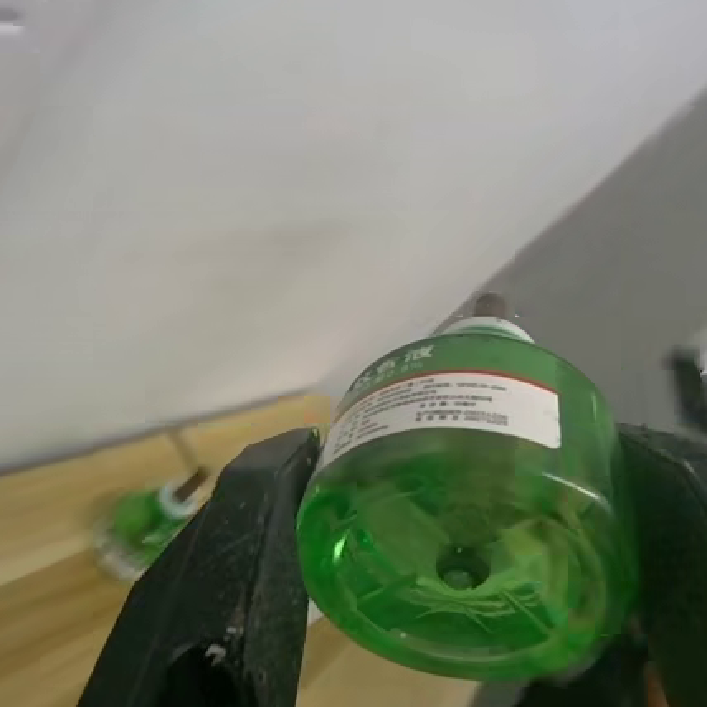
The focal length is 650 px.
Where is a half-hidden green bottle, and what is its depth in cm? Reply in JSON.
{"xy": [466, 527], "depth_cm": 7.9}
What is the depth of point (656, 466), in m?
0.079
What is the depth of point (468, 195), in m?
0.472
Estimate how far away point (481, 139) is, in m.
0.403
